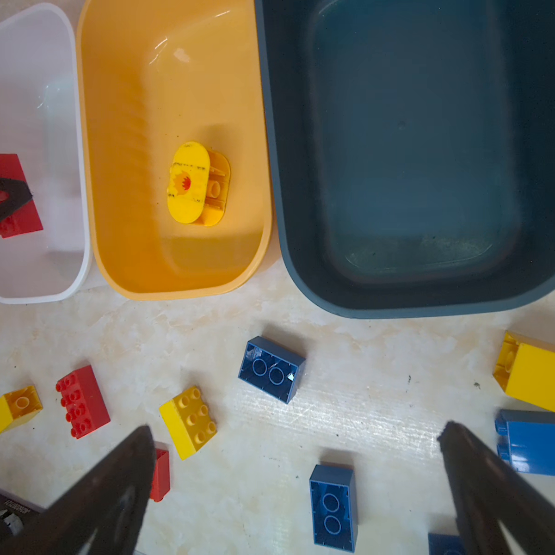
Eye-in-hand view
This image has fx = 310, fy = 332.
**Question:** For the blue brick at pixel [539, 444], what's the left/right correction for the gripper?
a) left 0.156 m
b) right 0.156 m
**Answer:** b) right 0.156 m

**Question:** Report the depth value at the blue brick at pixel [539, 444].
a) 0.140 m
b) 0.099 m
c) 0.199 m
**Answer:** c) 0.199 m

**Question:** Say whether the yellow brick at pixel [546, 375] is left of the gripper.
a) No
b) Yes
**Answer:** a) No

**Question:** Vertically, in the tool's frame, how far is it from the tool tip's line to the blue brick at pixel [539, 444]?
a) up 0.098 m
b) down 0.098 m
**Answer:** b) down 0.098 m

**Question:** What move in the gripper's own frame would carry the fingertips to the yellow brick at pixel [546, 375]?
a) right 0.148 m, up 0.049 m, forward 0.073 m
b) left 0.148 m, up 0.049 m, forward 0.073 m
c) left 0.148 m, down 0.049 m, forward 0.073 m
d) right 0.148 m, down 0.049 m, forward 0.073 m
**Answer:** d) right 0.148 m, down 0.049 m, forward 0.073 m

